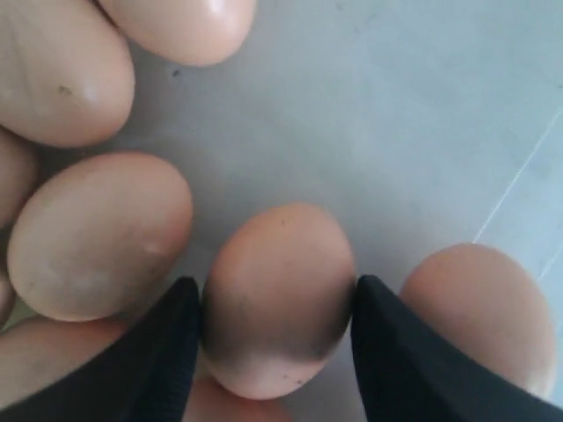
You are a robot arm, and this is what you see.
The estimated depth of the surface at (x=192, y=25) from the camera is 4.0 inches.
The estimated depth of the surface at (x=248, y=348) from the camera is 4.1 inches.
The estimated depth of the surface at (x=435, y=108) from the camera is 5.4 inches.
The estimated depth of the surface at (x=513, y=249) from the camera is 5.6 inches.
